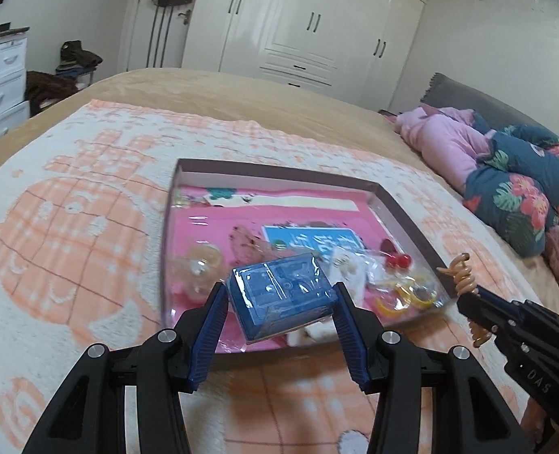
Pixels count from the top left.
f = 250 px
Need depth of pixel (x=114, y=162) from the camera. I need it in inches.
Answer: 11.5 inches
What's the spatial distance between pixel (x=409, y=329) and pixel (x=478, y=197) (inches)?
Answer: 24.4 inches
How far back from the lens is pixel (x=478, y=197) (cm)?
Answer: 57.4 centimeters
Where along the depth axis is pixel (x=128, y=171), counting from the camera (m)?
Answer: 0.284 meters
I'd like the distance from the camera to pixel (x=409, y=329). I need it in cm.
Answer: 21.7 centimeters
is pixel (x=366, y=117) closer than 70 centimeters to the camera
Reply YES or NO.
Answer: NO
